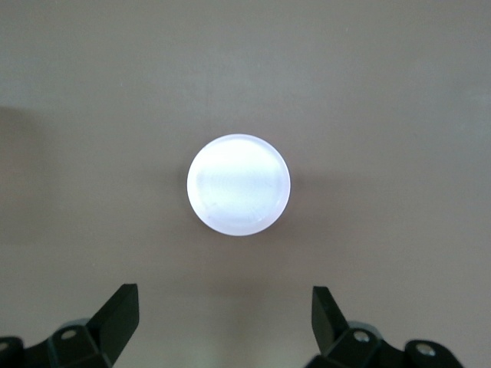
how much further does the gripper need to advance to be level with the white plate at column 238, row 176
Around 15.2in forward.
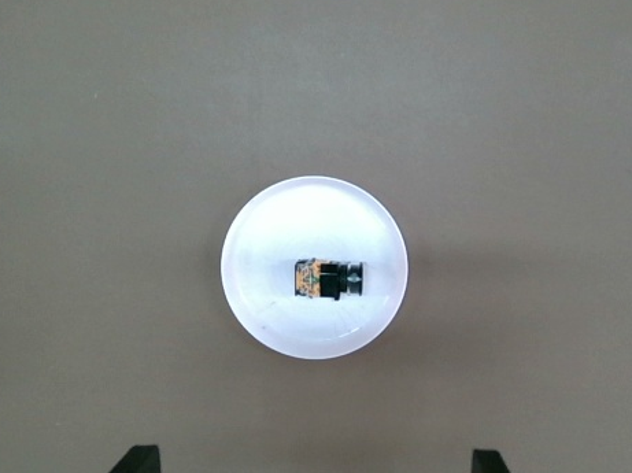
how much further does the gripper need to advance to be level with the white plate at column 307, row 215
Around 14.9in forward.
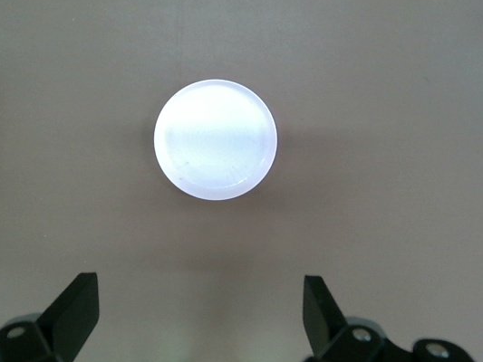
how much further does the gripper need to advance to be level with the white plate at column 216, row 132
Around 15.2in forward.
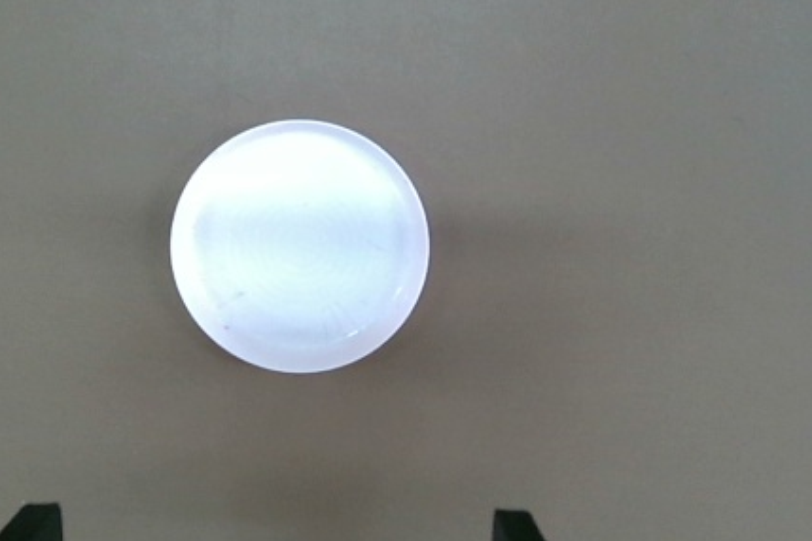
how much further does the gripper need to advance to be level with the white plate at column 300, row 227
Around 15.0in forward.
